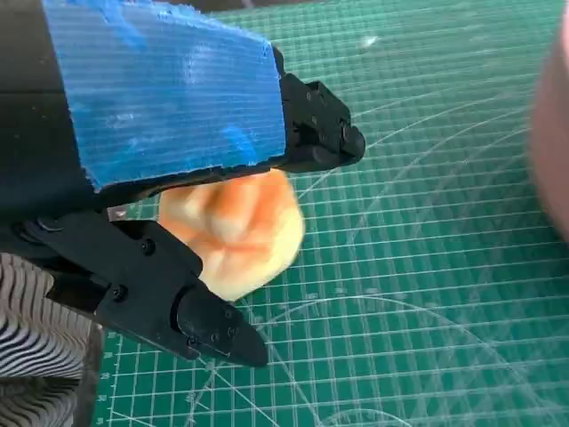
The distance from the camera to the bun at (x=236, y=233) is 6.4 inches.
Of the point at (x=406, y=16) and the point at (x=303, y=291), the camera is farther from the point at (x=406, y=16).
The distance from the camera to the point at (x=268, y=331) is 6.9 inches.
